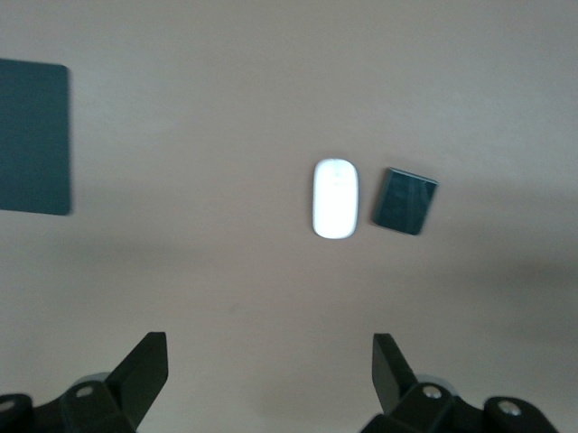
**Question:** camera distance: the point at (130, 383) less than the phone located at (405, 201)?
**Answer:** yep

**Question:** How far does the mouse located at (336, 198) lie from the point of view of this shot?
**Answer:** 48.7cm

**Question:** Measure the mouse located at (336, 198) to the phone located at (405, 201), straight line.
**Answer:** 10.0cm

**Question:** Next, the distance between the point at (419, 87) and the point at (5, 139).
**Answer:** 57.9cm

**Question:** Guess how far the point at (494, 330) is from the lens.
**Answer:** 54.5cm

